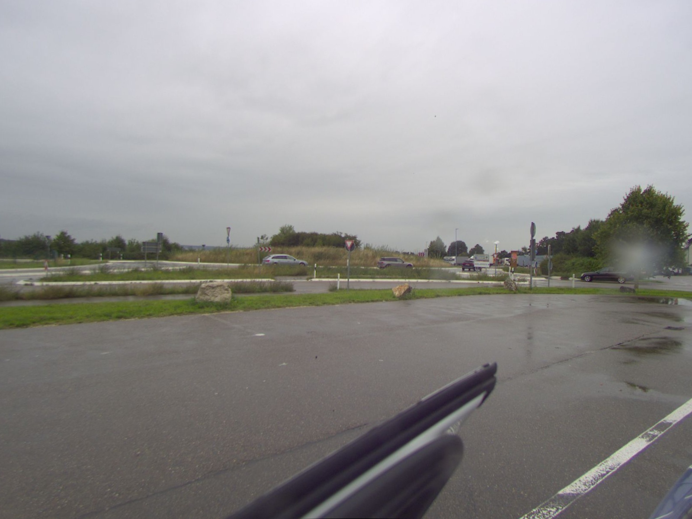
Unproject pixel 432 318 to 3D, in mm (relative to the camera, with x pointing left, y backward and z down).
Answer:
(-1927, -9497, 1261)

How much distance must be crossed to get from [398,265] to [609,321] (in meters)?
32.1

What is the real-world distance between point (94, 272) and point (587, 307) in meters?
30.0

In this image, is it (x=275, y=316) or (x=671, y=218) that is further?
(x=671, y=218)

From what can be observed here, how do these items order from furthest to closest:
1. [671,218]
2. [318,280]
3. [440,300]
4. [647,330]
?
[318,280], [671,218], [440,300], [647,330]

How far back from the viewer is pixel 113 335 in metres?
7.10

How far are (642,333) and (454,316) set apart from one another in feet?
12.1

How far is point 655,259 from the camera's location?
22623mm

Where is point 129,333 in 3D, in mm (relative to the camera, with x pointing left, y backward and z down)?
(3593, -7262, 1178)

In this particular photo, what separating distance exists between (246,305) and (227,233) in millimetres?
28087

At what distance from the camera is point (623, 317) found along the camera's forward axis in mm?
10412

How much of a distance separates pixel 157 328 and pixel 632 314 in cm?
1118

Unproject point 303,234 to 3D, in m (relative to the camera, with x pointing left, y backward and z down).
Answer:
(6.71, -67.73, -3.86)

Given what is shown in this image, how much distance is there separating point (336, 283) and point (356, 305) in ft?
53.8

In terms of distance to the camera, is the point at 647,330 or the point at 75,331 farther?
the point at 647,330

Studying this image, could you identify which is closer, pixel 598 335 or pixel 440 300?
pixel 598 335

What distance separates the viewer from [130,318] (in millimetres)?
8743

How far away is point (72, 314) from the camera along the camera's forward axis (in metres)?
8.95

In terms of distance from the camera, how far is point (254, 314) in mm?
9548

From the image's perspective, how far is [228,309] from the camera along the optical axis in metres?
10.3

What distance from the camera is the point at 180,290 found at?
22.8m

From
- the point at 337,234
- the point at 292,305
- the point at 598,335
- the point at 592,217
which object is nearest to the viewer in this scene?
the point at 598,335

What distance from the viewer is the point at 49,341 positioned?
21.6 ft
